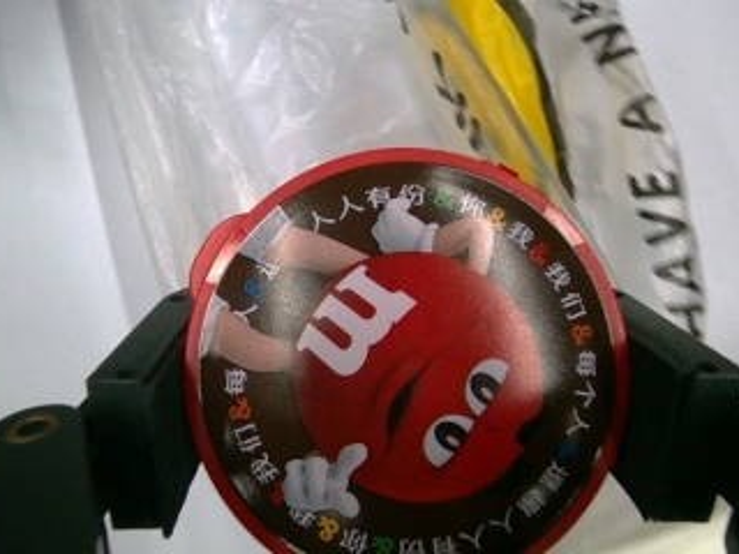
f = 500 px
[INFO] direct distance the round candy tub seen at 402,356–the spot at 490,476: 0.02 meters
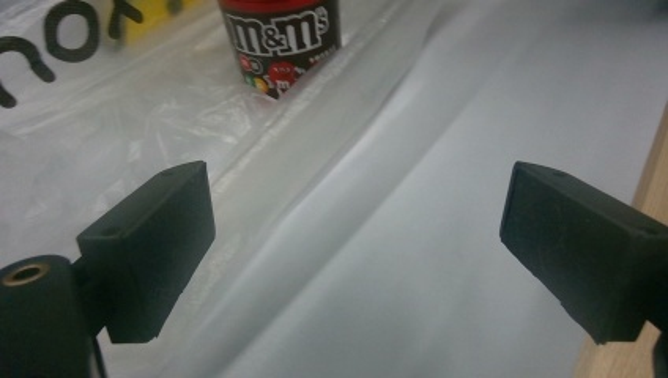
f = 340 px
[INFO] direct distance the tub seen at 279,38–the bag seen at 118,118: 0.12 meters
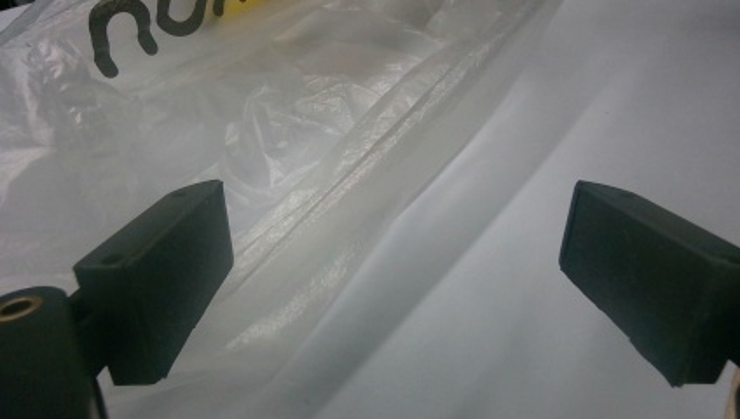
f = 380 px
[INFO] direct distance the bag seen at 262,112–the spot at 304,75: 0.04 meters
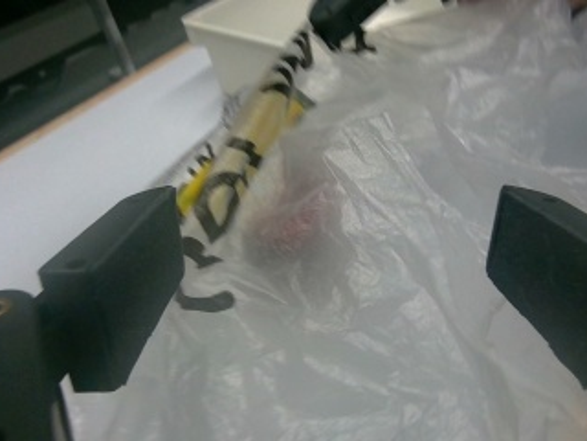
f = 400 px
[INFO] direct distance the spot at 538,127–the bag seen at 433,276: 0.19 meters
